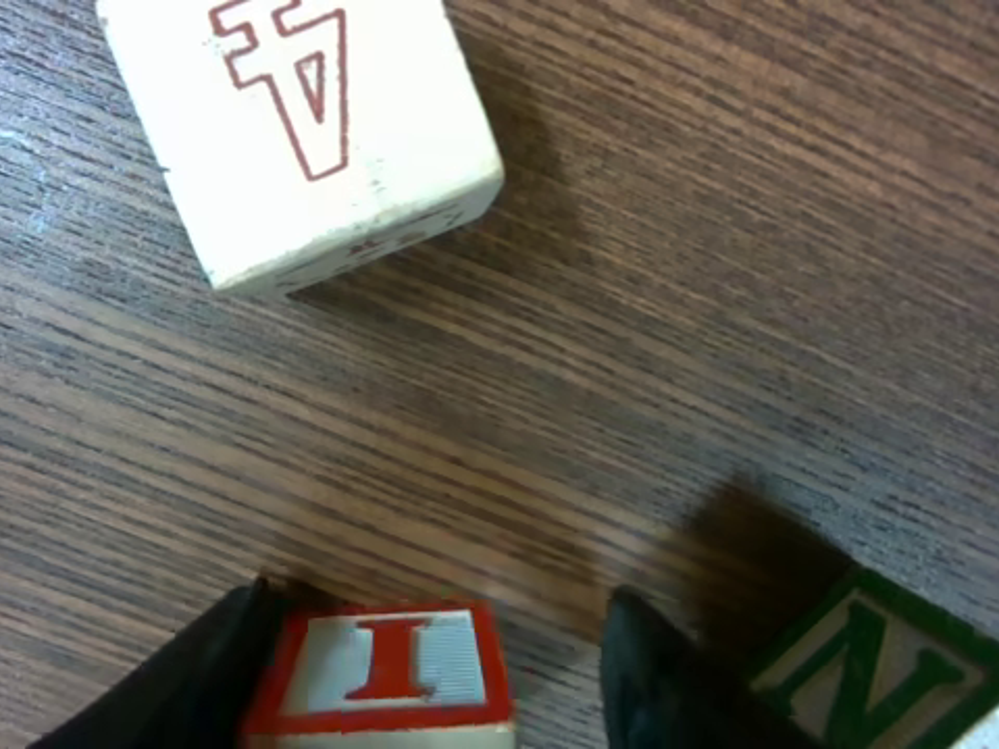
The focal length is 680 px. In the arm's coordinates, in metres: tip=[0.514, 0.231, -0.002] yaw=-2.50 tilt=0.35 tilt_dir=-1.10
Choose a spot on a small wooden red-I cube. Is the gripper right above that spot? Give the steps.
Small wooden red-I cube: at (381, 670)
Going straight down, the gripper lands at: (433, 620)
Offset right in the picture ~ -0.006 m
Offset up in the picture ~ -0.002 m
Picture right, in the arm's axes = (cos(yaw), sin(yaw)) = (cos(-2.50), sin(-2.50)) = (-0.801, -0.598)
Picture up, in the arm's axes = (-sin(yaw), cos(yaw)) = (0.598, -0.801)
Move = offset right * picture right + offset up * picture up = -0.006 * (-0.801, -0.598) + (-0.002) * (0.598, -0.801) = (0.004, 0.005) m
Target = tip + move = (0.514, 0.231) + (0.004, 0.005) = (0.518, 0.236) m
Length of the move = sqrt(0.004**2 + 0.005**2) = 0.006 m
Lined up (within 0.02 m)? 0.006 < 0.02, so yes
